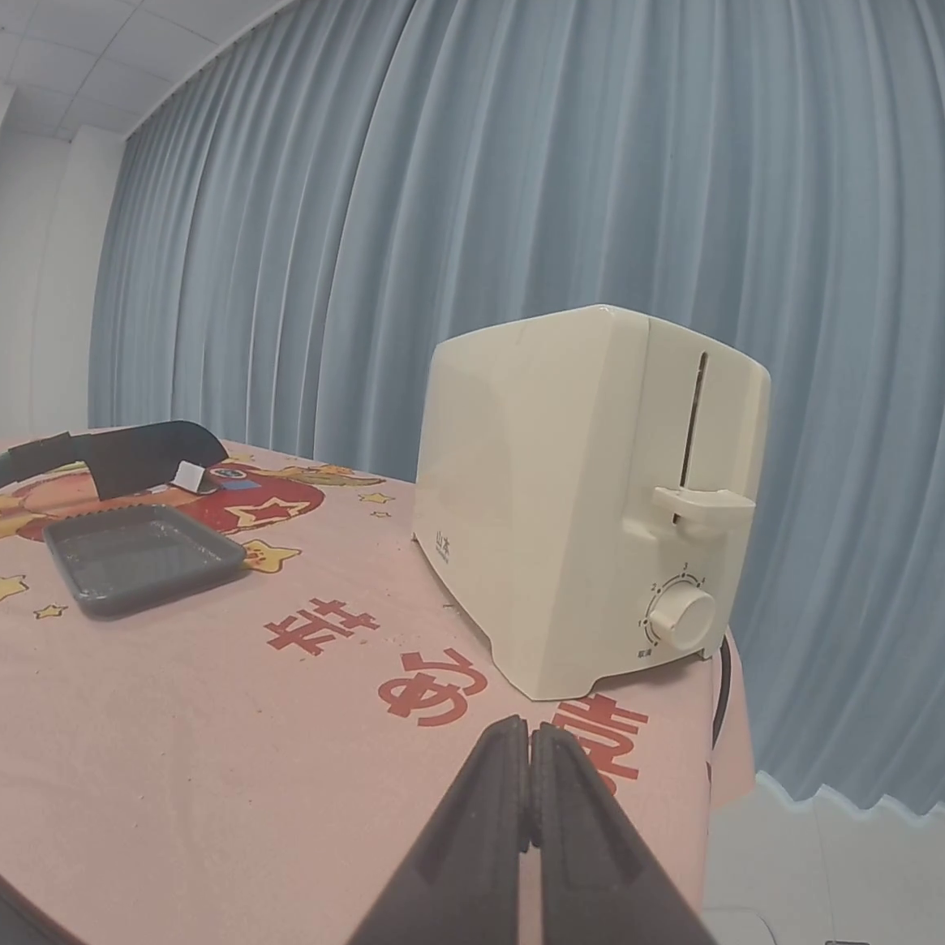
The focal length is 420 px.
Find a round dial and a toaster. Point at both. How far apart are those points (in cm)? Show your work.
Round dial: at (682, 612), depth ≈ 16.6 cm
Toaster: at (590, 443), depth ≈ 14.4 cm
Difference in the image plane ≈ 7.7 cm
Depth difference = 16.6 - 14.4 = 2.2 cm
Straight-line distance = √(difference in the image plane² + depth difference²) = √(7.7² + 2.2²) = 8.0 cm
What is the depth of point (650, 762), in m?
0.135
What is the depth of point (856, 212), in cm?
62.7
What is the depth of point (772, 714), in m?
0.907
